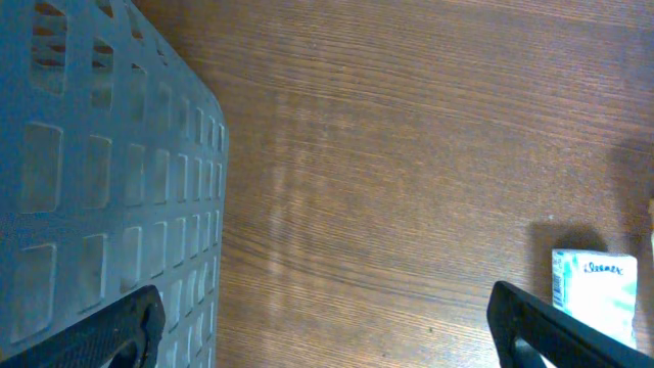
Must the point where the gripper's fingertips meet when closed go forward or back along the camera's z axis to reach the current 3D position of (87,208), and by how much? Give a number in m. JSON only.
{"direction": "forward", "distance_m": 0.024}

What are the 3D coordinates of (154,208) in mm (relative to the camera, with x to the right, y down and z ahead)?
(-90, 12, 172)

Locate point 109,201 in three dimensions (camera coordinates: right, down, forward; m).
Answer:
(-0.088, 0.007, 0.132)

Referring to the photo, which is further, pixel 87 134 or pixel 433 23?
pixel 433 23

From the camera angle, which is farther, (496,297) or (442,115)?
(442,115)

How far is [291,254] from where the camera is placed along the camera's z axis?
0.307 metres

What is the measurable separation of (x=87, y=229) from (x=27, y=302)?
0.099 ft

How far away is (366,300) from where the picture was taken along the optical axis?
30.0 centimetres

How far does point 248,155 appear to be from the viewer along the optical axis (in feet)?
1.031

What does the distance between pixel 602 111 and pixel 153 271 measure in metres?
0.366

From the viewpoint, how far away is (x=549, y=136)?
28.9 cm

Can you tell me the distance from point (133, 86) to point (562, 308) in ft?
1.087

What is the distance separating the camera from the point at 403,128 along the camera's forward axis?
0.302 m

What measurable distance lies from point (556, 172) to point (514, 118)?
2.34 inches

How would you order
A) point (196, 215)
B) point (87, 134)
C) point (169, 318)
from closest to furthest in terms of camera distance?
point (87, 134), point (169, 318), point (196, 215)

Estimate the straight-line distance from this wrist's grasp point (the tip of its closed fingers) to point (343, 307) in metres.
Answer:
0.221

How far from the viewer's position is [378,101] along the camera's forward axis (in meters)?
0.305

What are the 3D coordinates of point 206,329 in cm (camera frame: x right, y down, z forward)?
(-10.2, 12.1, 27.6)

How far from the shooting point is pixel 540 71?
0.292 metres

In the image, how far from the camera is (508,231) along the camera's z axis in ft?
0.952

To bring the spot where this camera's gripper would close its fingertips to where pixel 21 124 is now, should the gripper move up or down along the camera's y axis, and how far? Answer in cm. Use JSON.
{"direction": "up", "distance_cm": 5.1}

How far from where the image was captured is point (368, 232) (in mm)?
302

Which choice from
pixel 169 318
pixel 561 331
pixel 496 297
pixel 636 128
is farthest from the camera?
pixel 636 128

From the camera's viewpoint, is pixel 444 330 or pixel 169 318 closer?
pixel 169 318

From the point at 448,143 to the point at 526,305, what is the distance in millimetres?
237

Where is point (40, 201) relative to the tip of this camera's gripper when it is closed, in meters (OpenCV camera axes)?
(-0.086, -0.029, 0.004)

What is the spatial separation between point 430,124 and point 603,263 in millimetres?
173
